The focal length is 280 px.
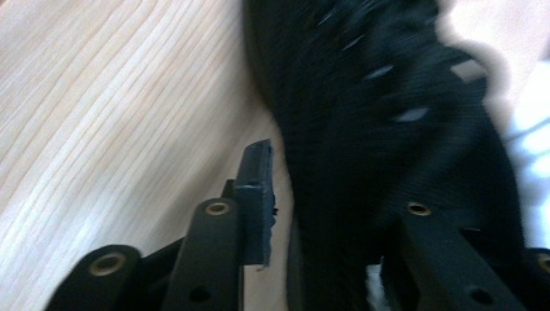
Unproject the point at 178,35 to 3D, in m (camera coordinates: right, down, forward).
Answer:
(-0.060, -0.075, 0.175)

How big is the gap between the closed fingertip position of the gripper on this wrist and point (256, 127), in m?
0.07

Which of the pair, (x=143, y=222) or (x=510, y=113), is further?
(x=510, y=113)

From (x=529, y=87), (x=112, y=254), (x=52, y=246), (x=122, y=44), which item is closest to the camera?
(x=112, y=254)

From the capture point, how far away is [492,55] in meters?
0.19

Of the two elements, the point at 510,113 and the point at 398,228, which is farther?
the point at 510,113

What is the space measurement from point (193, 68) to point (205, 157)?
56mm

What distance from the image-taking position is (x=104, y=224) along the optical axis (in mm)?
153

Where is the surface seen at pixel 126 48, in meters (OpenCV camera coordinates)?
(-0.090, -0.065, 0.170)

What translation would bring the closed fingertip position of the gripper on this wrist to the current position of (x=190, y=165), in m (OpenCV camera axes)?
(-0.059, -0.001, 0.050)

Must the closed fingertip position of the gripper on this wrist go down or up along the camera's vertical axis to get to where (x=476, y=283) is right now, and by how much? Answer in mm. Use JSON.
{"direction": "down", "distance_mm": 17}

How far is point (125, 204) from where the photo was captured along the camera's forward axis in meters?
0.16

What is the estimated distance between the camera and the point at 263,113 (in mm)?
172

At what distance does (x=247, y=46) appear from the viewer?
17.7 cm

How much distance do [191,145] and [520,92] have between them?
0.22 metres

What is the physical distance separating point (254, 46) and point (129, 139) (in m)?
0.09

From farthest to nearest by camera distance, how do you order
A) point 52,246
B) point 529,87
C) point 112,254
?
1. point 529,87
2. point 52,246
3. point 112,254

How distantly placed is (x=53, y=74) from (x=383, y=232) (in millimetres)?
194

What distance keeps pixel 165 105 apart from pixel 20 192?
90 millimetres

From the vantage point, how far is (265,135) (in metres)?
0.17

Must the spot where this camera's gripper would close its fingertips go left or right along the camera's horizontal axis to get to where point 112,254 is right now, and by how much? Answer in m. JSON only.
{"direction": "left", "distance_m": 0.047}

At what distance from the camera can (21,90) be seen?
0.526 feet

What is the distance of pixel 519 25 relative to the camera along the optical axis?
0.658 feet

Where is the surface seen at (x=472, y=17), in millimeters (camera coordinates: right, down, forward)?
(140, -97, 195)

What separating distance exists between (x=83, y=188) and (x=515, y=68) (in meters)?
0.29

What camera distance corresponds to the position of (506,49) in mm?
194
